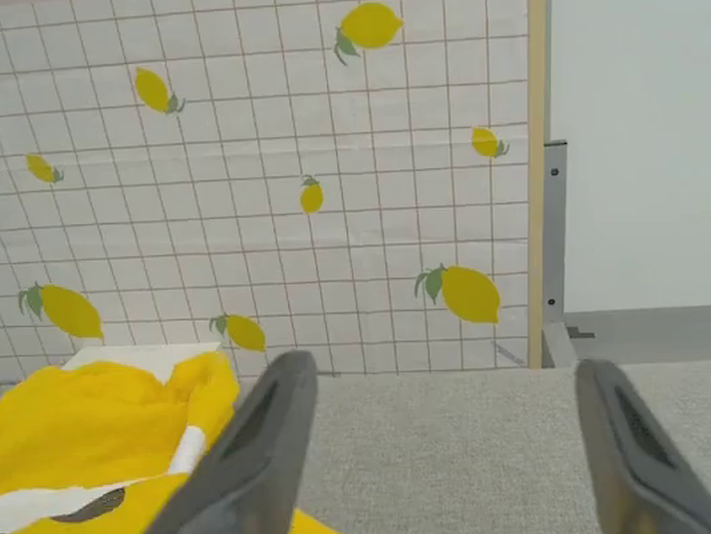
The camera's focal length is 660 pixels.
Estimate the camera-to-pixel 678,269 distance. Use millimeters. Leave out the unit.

1026

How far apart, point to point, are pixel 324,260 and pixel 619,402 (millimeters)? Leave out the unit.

834

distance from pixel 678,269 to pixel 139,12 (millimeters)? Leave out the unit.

860

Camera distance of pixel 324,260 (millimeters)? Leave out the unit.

919

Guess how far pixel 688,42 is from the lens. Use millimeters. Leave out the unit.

900

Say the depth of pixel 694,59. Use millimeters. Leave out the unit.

909

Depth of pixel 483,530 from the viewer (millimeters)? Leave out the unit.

283

